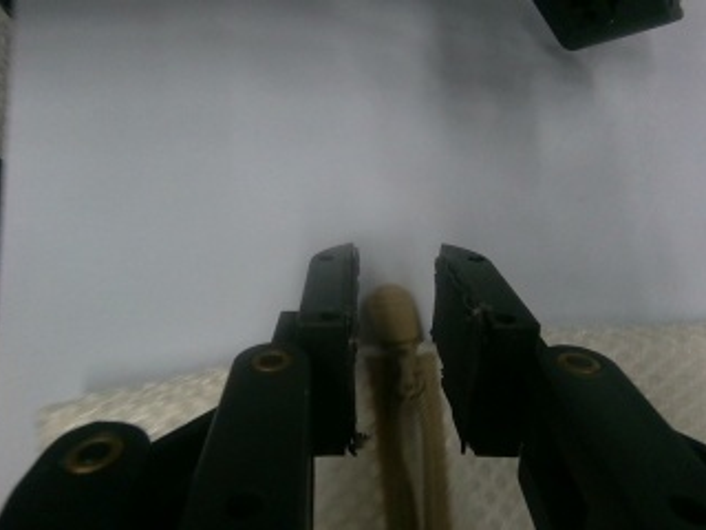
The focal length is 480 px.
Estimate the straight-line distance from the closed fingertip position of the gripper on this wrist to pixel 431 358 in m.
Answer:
0.018

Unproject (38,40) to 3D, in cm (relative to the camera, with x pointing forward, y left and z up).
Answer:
(13.2, 8.8, 6.3)

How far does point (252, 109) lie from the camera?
0.129 meters

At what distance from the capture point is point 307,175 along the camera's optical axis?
126 millimetres

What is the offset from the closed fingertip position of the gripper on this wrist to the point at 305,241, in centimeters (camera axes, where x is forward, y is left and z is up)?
(1.1, 2.0, 1.2)

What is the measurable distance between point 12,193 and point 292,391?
108 mm

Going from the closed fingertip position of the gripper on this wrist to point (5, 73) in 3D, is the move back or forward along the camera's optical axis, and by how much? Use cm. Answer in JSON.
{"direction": "forward", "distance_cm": 66.8}

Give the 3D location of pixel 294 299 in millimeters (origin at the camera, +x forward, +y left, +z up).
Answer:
(120, 15, -9)

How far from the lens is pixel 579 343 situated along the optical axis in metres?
0.118

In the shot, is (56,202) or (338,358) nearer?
(338,358)

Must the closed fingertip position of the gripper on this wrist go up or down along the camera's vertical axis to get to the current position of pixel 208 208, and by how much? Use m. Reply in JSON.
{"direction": "up", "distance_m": 0.021}

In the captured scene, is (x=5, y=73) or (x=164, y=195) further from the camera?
(x=5, y=73)

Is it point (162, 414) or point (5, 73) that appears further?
point (5, 73)

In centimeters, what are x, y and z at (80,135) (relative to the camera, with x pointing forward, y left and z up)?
(12.7, 7.3, 3.5)

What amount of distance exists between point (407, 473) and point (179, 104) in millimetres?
110

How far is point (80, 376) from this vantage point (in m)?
0.116

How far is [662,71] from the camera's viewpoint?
0.133 m

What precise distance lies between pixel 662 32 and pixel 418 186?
84 millimetres

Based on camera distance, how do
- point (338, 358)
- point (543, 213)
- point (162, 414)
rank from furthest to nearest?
point (543, 213)
point (162, 414)
point (338, 358)

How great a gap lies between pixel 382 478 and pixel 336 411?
0.044 metres

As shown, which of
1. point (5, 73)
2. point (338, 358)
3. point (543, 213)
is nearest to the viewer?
point (338, 358)

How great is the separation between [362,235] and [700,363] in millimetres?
87

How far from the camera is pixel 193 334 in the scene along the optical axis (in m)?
0.118

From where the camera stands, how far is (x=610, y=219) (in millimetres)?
125

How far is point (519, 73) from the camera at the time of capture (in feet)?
0.432

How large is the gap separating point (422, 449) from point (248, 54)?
112 mm

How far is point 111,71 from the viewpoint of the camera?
13.1 cm
